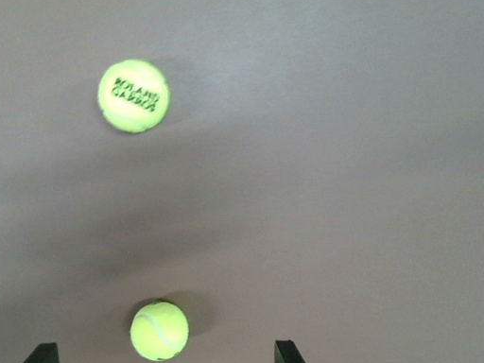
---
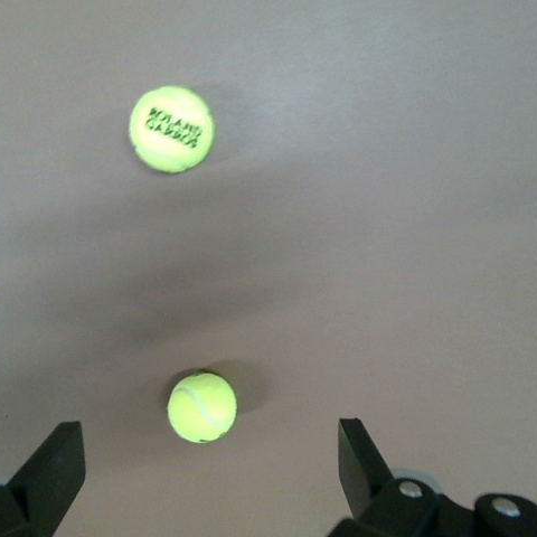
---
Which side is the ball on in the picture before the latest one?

left

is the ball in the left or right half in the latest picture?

left

